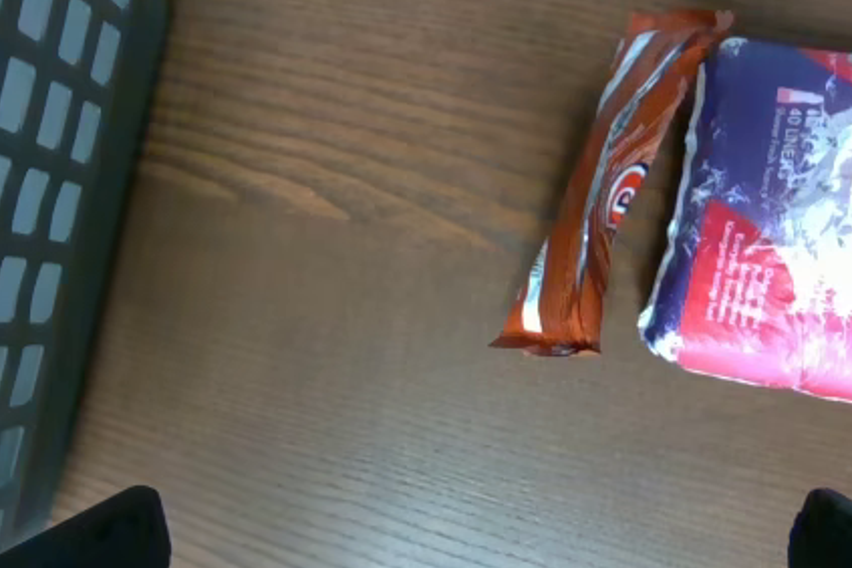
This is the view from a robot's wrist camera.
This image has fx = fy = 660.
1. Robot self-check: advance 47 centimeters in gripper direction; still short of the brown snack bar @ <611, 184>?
no
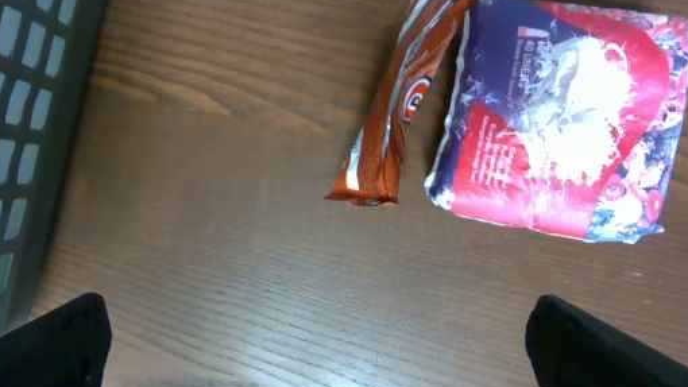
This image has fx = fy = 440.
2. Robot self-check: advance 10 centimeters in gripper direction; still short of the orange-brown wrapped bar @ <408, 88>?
yes
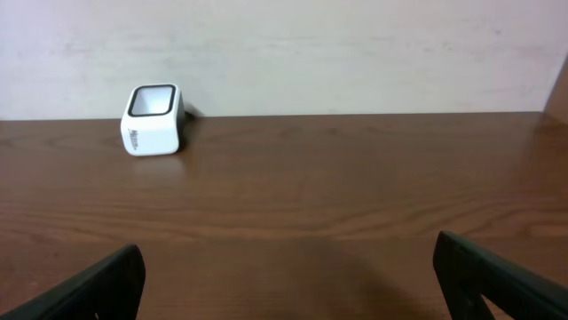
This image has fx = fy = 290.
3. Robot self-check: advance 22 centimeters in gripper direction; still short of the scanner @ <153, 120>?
yes
